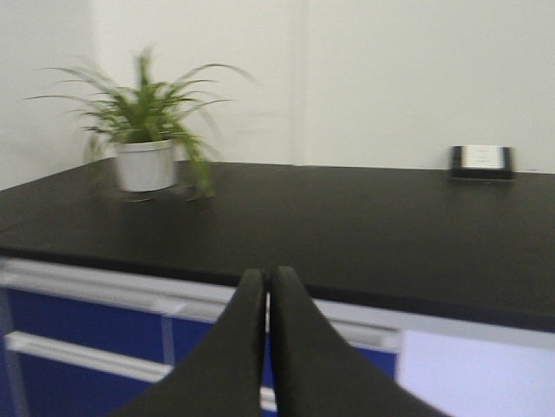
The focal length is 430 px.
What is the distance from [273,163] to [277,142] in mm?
68

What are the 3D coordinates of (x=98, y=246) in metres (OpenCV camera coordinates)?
(-0.295, 0.100, 0.745)

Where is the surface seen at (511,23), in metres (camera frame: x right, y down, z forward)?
(0.585, -0.400, 1.037)

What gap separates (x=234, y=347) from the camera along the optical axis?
0.08 metres

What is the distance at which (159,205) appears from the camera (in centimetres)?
94.3

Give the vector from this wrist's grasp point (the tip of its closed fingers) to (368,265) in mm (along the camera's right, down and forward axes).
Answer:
(149, 84, 519)

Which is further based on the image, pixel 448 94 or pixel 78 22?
pixel 78 22

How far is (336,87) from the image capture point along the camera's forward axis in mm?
1196

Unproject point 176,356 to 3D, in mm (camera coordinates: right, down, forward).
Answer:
(-158, 288, 737)

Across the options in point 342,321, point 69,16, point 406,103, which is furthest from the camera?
point 69,16

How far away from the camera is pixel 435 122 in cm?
117.3

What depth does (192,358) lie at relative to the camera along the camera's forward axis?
74 millimetres

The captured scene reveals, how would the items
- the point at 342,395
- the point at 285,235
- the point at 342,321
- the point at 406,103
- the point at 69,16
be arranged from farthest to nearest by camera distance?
the point at 69,16 > the point at 406,103 > the point at 285,235 > the point at 342,321 > the point at 342,395

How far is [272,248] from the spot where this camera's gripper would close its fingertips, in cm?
58.2

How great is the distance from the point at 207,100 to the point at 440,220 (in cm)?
80.8

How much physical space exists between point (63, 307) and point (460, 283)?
2.215ft

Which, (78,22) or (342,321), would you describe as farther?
(78,22)

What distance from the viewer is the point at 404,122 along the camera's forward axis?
46.68 inches

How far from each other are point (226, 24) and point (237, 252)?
2.708ft

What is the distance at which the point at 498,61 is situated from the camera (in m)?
1.09

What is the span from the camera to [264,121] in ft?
4.28

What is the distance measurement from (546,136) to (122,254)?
1047mm

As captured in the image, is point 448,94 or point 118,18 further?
point 118,18

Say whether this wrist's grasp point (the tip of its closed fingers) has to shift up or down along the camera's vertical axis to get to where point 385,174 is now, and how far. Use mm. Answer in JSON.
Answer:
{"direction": "up", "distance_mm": 69}

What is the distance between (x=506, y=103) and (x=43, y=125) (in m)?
1.28

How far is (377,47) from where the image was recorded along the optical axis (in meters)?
1.14

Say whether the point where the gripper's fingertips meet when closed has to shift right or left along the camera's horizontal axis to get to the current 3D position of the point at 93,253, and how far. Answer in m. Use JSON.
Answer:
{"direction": "left", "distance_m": 0.293}
